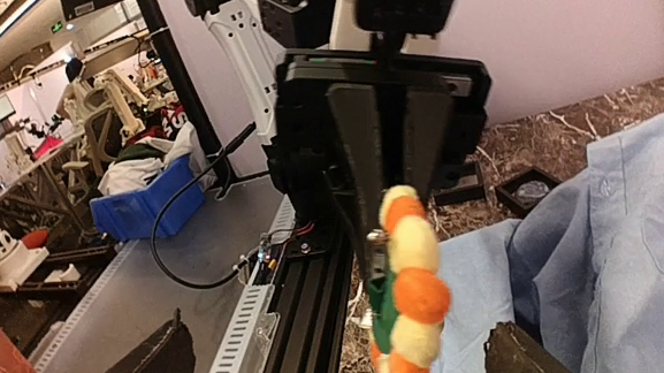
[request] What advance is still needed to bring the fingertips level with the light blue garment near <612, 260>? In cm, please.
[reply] About 8.2 cm, forward only.
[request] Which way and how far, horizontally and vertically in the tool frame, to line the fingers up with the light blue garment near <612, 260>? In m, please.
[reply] It's 0.163 m to the right and 0.057 m down in the gripper's frame.
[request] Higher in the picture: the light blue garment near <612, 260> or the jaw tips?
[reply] In the picture, the light blue garment near <612, 260> appears higher than the jaw tips.
